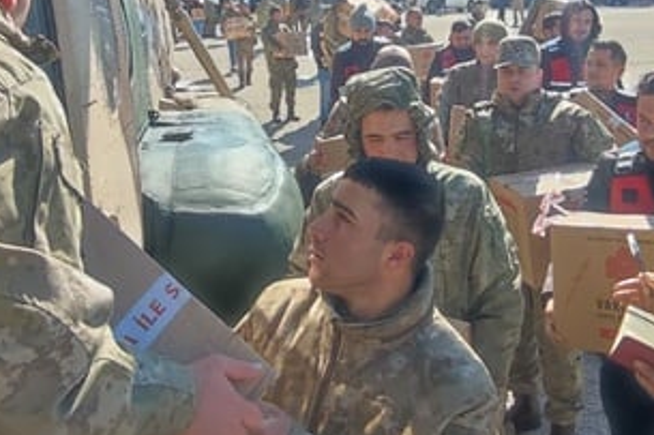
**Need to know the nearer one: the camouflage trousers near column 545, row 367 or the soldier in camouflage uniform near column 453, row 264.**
The soldier in camouflage uniform.

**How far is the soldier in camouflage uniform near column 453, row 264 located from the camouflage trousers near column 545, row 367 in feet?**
2.4 ft.

